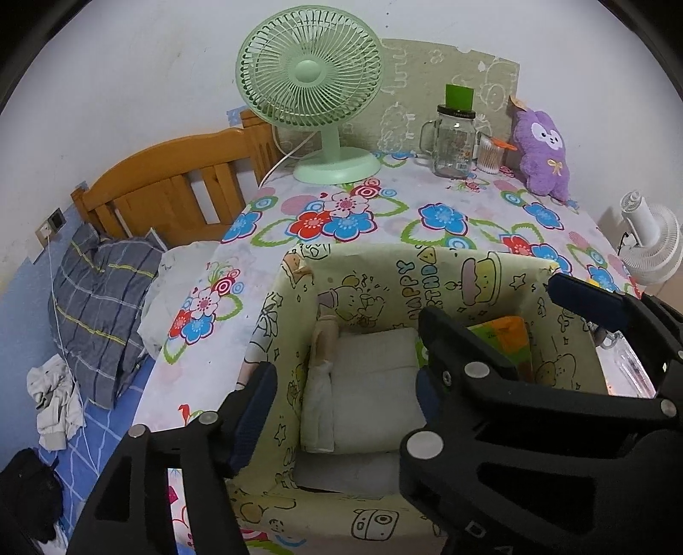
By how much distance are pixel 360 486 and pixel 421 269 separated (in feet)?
0.501

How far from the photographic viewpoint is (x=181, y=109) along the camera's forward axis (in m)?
0.443

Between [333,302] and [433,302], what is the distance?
7.3 cm

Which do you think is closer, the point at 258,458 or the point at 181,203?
the point at 258,458

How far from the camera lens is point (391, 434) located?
14.8 cm

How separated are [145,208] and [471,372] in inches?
38.10

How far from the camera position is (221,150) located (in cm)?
52.0

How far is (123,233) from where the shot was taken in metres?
0.743

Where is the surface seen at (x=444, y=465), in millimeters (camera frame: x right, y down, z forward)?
(20, 32, 41)

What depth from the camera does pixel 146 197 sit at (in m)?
0.619

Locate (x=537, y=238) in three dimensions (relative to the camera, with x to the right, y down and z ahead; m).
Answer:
(0.296, -0.093, 0.315)

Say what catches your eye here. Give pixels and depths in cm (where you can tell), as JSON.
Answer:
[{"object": "purple plush rabbit", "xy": [544, 154], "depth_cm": 36.2}, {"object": "white folded cloth", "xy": [376, 376], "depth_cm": 17.2}, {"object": "yellow cartoon-print box", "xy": [452, 273], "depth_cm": 16.2}, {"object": "glass mug jar", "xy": [452, 144]}, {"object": "green desk fan", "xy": [311, 89], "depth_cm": 27.5}, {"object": "plaid pillow", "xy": [98, 308]}]

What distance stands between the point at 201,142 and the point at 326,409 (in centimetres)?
67.3

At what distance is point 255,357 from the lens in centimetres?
11.8

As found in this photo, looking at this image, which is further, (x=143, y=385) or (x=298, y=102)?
(x=143, y=385)

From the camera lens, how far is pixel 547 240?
31.1cm

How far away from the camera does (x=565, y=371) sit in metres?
0.118
